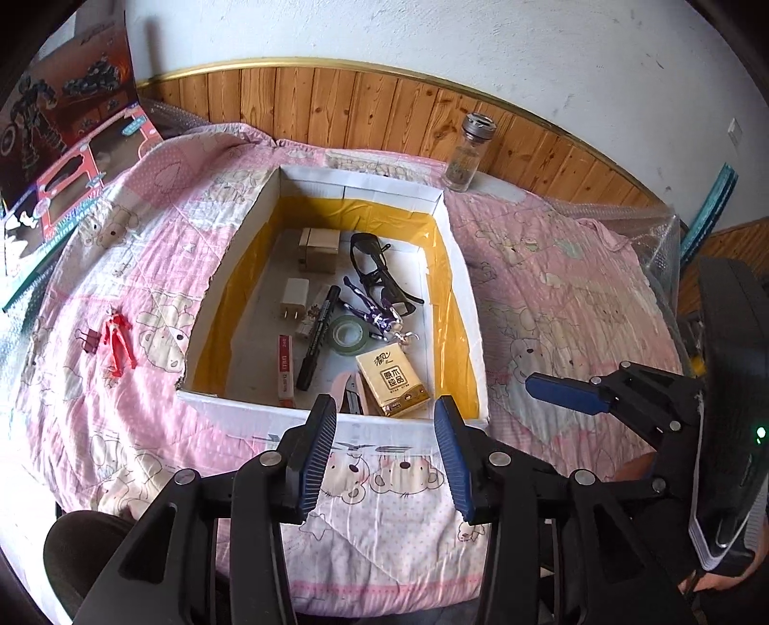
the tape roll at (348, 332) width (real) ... 5 cm
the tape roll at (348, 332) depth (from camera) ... 35 cm
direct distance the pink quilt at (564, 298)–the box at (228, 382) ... 56 cm
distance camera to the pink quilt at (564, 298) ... 49 cm
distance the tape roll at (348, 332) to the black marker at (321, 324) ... 3 cm
